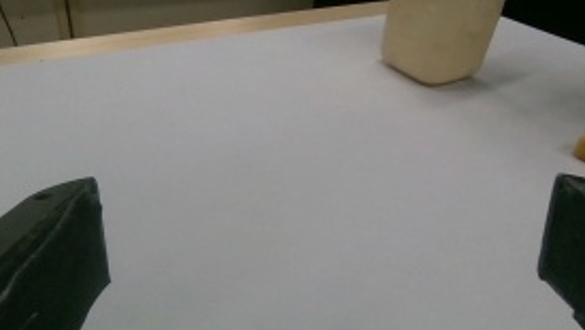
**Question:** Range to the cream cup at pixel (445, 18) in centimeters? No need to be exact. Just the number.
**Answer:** 40

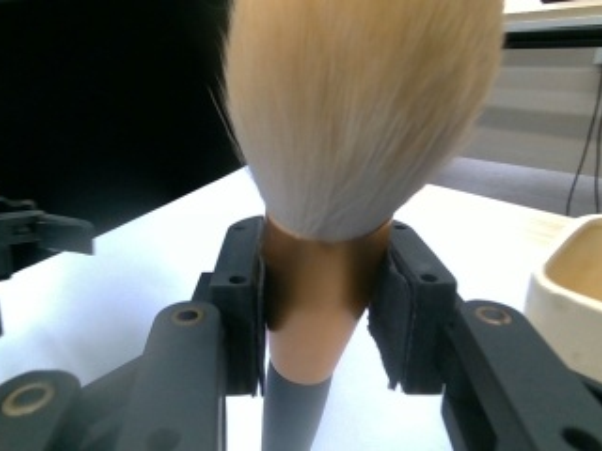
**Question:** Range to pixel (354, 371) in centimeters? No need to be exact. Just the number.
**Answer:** 29

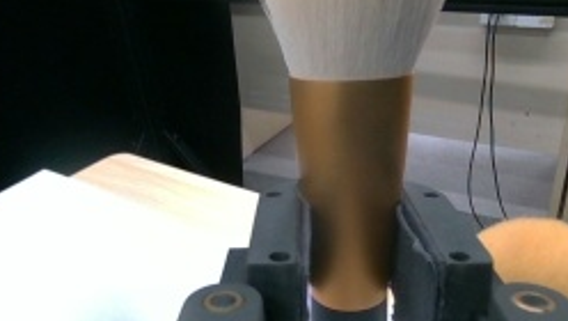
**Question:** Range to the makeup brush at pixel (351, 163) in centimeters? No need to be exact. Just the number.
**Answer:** 8

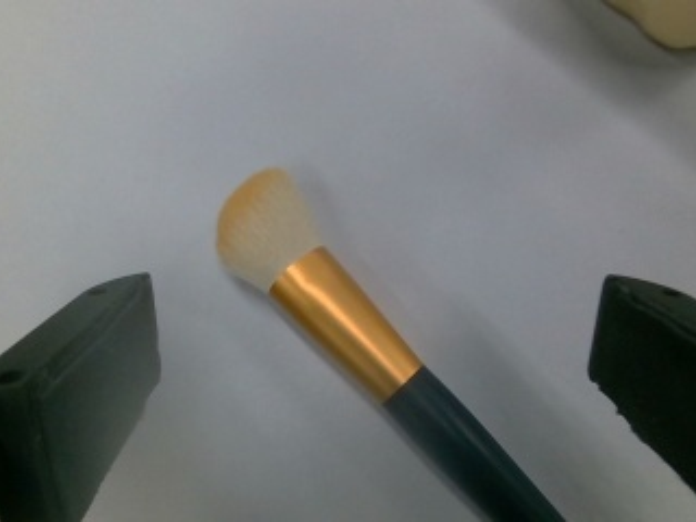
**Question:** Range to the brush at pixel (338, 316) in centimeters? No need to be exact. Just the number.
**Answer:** 14

